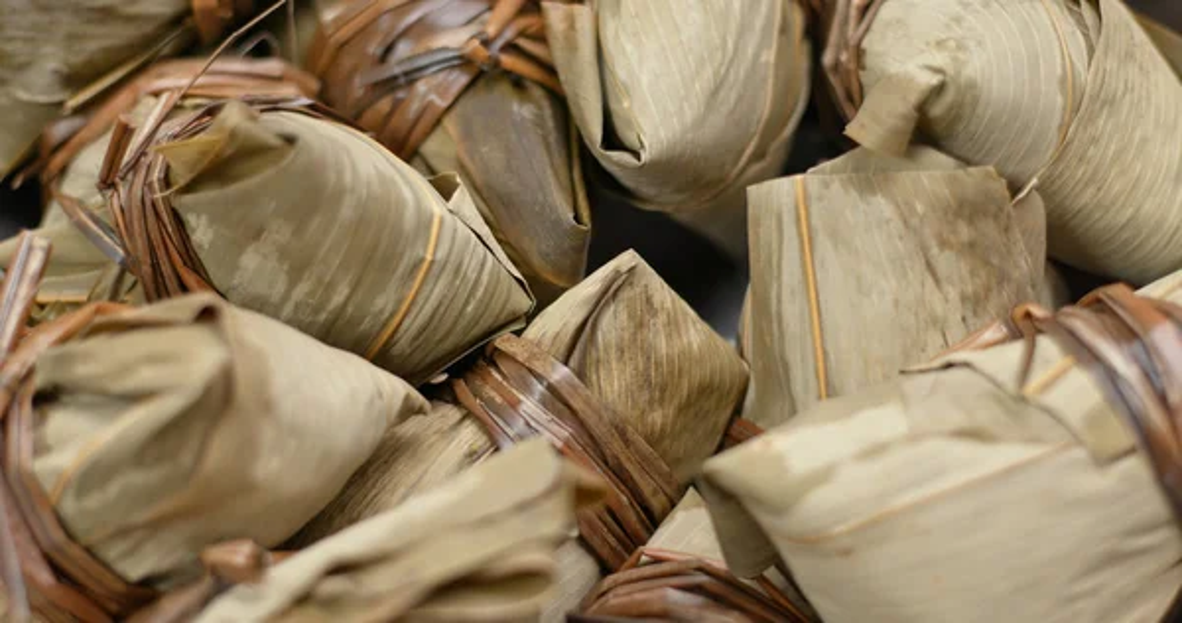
camera-to-knotted straw binding seen at 125,135 distance	30 centimeters.
the knotted straw binding seen at 125,135 to the raffia string tie seen at 578,434 straight line	10 centimeters.
measured distance the rice dumpling seen at 312,231 to the point at 552,79	8 centimeters.
the rice dumpling seen at 312,231 camera distance	28 centimeters.
sensor-to-raffia string tie seen at 578,434 distance	29 centimeters.
